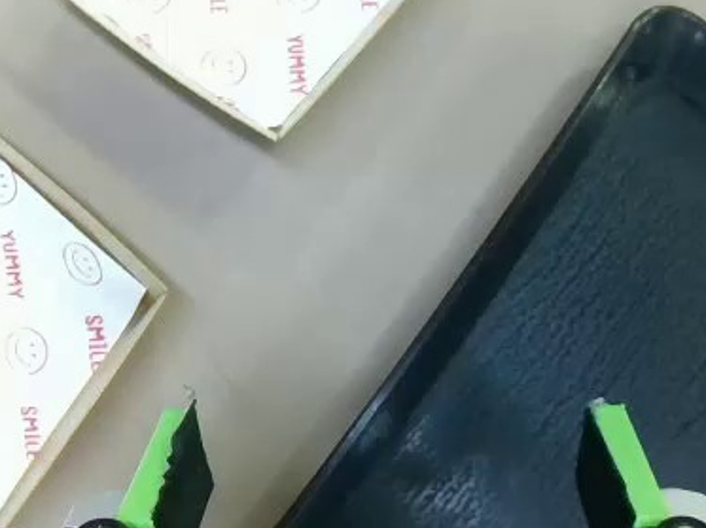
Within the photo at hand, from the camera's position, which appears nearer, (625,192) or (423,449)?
(423,449)

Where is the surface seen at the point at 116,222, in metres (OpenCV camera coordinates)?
(-0.090, -0.015, 0.250)

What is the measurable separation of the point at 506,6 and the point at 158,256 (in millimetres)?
177

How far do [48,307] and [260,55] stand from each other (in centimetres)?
12.8

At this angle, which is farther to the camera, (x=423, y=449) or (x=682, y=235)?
(x=682, y=235)

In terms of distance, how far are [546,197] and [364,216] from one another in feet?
0.232

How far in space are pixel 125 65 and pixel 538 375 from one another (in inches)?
7.96

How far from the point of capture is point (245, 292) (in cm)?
25.2

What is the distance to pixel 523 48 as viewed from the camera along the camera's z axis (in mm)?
274

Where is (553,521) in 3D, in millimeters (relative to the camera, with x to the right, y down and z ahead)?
(76, 100, 244)

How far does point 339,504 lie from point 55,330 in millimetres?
124

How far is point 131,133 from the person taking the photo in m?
0.254

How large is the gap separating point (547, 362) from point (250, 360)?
0.365 feet

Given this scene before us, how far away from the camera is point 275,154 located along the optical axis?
0.259 meters

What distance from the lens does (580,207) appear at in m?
0.262

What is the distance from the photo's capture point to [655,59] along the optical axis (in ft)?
0.877

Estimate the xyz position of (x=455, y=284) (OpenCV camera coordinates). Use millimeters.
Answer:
(35, 7, 233)

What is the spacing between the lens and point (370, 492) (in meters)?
0.240

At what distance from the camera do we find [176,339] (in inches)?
9.75

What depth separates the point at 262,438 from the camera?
0.246 meters
